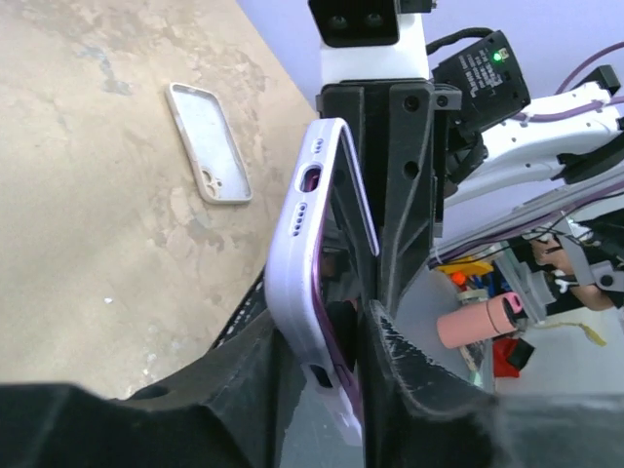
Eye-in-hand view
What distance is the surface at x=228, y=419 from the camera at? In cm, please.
about 6.7 centimetres
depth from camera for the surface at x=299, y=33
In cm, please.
about 72.3 centimetres
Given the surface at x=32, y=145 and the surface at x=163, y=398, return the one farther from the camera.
the surface at x=32, y=145
